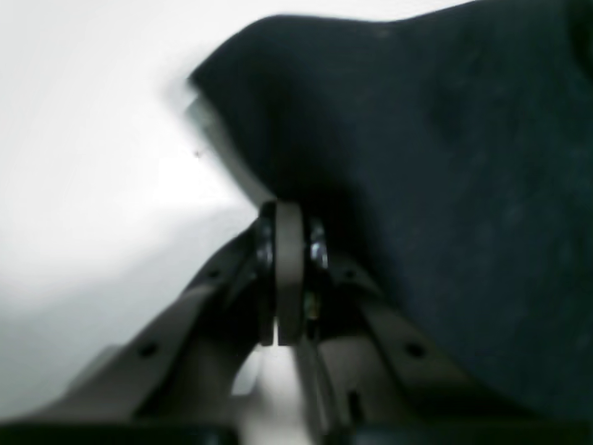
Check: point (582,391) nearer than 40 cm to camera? Yes.
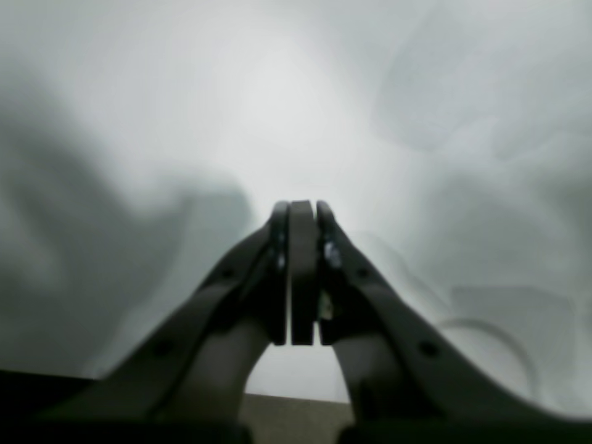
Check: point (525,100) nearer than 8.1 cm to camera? No.
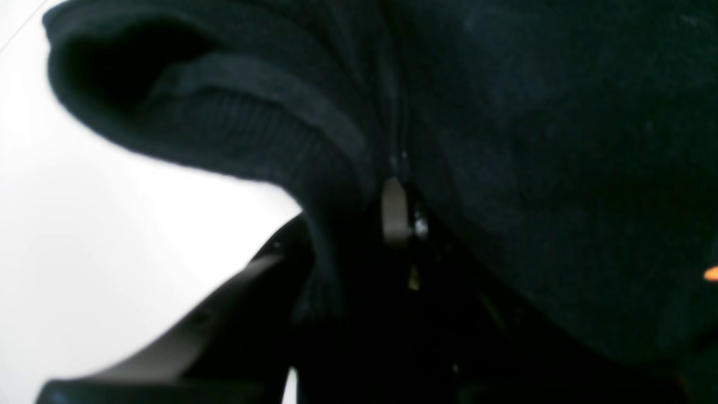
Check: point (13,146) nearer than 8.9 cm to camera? No.
